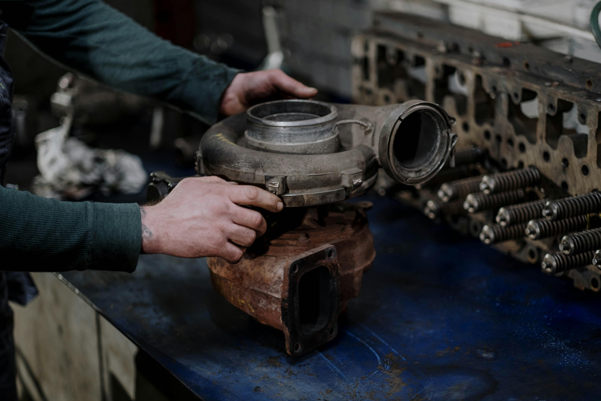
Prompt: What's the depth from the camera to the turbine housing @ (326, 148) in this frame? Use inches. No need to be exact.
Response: That's 44 inches.

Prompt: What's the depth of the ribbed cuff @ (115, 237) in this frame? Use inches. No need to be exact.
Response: That's 40 inches.

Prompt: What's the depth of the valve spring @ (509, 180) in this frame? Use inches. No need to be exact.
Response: That's 49 inches.

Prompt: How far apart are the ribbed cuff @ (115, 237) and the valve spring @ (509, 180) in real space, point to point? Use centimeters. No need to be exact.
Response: approx 55 centimeters

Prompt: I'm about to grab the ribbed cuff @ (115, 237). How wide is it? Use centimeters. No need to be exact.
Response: Roughly 7 centimeters.

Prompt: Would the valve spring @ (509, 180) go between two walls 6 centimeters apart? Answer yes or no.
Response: yes

